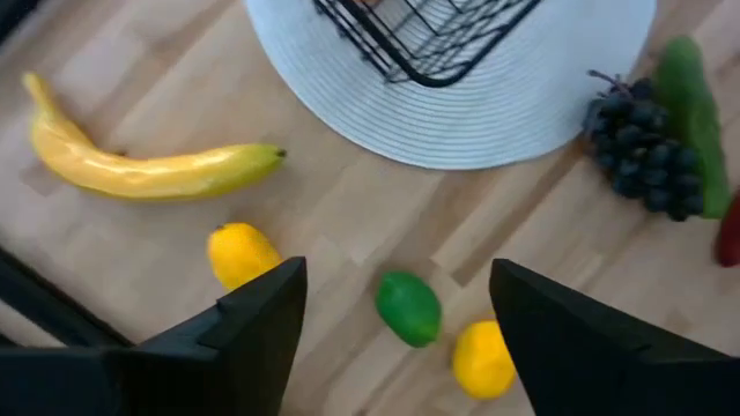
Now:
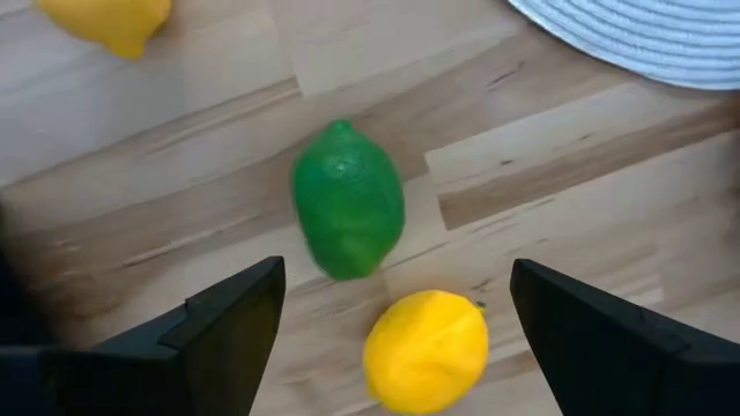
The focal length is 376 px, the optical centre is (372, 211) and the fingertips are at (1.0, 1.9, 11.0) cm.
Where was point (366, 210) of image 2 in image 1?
[421, 312]
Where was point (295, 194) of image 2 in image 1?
[380, 313]
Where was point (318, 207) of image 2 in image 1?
[396, 318]
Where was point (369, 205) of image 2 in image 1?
[421, 309]
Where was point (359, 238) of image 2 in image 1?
[425, 326]
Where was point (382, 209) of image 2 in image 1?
[428, 308]
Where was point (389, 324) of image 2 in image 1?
[459, 352]
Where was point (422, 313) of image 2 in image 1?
[474, 339]
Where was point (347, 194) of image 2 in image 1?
[409, 309]
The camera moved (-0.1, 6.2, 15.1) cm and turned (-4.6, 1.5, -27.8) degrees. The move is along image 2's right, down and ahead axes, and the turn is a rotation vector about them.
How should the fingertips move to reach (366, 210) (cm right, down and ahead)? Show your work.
Match in image 1: (421, 312)
Lens distortion: small
With the camera's turn undone = (421, 312) rotated by (4.6, -1.5, 27.8) degrees = (366, 290)
Disparity in y = 290 - 210 = 80 px
Pixels from centre = 290 - 211 = 79 px
Depth = (focal length * move down - pixels from centre * move ahead) / disparity = (376 * 6.2 - 79 * 15.1) / 80 = (2331.2 - 1192.9) / 80 = 1138.3 / 80 = 14.2 cm
Right of the camera = (x - centre x) * depth / focal length = (366 - 372) * 14.2 / 376 = -0.2 cm
Down from the camera = (y - centre y) * depth / focal length = (210 - 211) * 14.2 / 376 = 0.0 cm
From the fingertips = (right, down, depth) - fingertips = (-0.2, 0.0, 14.2) - (1.0, 1.9, 11.0) = (-1.2, -1.9, 3.2) cm
Between the fingers? no
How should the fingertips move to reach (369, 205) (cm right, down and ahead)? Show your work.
Match in image 1: (421, 309)
Lens distortion: small
With the camera's turn undone = (421, 309) rotated by (4.6, -1.5, 27.8) degrees = (367, 287)
Disparity in y = 287 - 205 = 82 px
Pixels from centre = 287 - 211 = 76 px
Depth = (focal length * move down - pixels from centre * move ahead) / disparity = (376 * 6.2 - 76 * 15.1) / 82 = (2331.2 - 1147.6) / 82 = 1183.6 / 82 = 14.4 cm
Right of the camera = (x - centre x) * depth / focal length = (369 - 372) * 14.4 / 376 = -0.1 cm
Down from the camera = (y - centre y) * depth / focal length = (205 - 211) * 14.4 / 376 = -0.2 cm
From the fingertips = (right, down, depth) - fingertips = (-0.1, -0.2, 14.4) - (1.0, 1.9, 11.0) = (-1.1, -2.1, 3.4) cm
Between the fingers? no
